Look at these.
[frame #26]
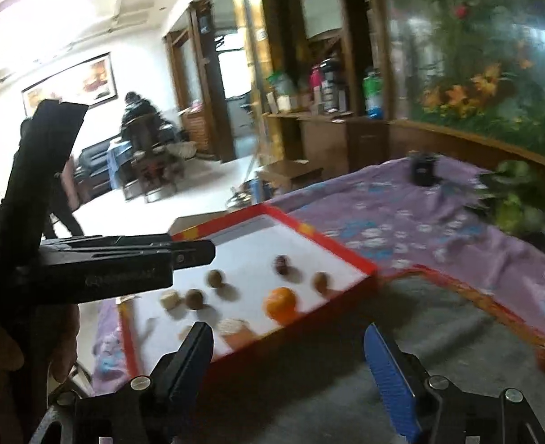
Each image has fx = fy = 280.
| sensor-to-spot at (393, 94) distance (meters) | 1.35 |
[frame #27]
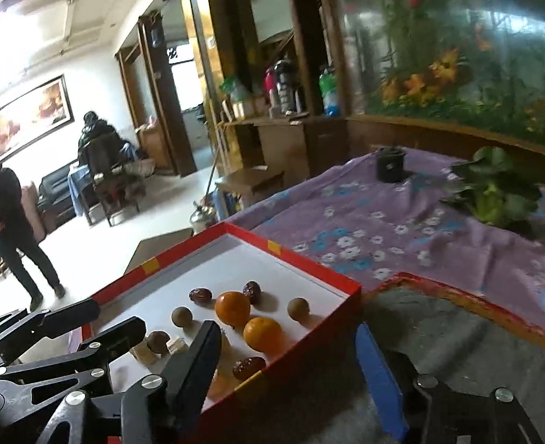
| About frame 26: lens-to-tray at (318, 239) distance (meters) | 0.36 |
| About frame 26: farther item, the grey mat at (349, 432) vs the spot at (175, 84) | spot at (175, 84) |
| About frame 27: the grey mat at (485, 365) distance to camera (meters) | 0.16 |
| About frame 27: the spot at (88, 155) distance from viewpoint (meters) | 2.44 |
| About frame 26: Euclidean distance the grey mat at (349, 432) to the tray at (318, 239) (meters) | 0.24 |
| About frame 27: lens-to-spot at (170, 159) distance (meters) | 3.77 |
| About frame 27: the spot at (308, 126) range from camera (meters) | 1.52 |
